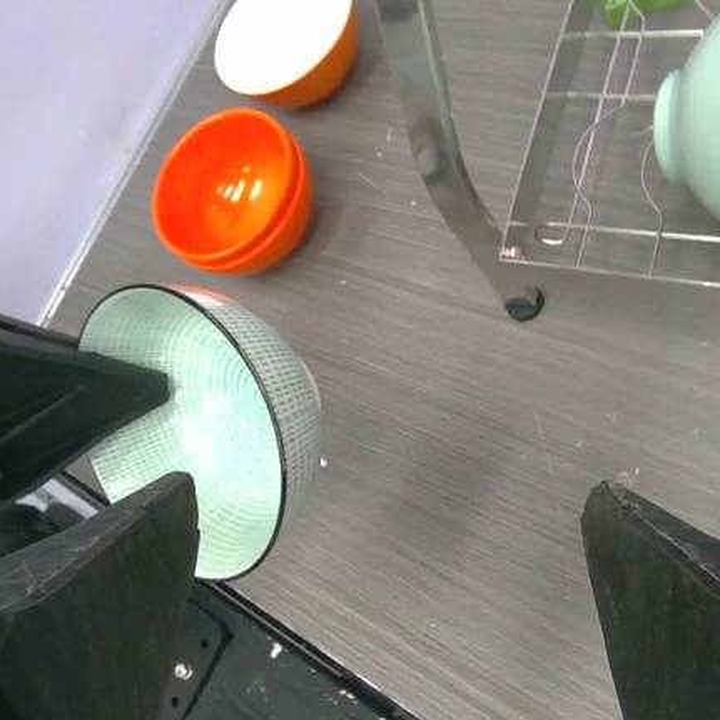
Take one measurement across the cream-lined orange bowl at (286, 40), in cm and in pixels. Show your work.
Actual span ≈ 11.1 cm
Edge pixels: (214, 54), (356, 54)
Apparent span = 356 − 214 = 142 px
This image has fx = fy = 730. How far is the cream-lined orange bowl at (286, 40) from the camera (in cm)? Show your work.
Distance from the camera = focal length × actual span ÷ apparent span = 730 × 11.1 ÷ 142 = 57.1 cm
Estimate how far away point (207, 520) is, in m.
0.289
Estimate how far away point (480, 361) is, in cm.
44.1
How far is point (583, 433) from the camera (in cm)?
40.1
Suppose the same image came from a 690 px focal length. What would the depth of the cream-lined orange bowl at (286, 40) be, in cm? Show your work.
Distance from the camera = focal length × actual span ÷ apparent span = 690 × 11.1 ÷ 142 = 53.9 cm
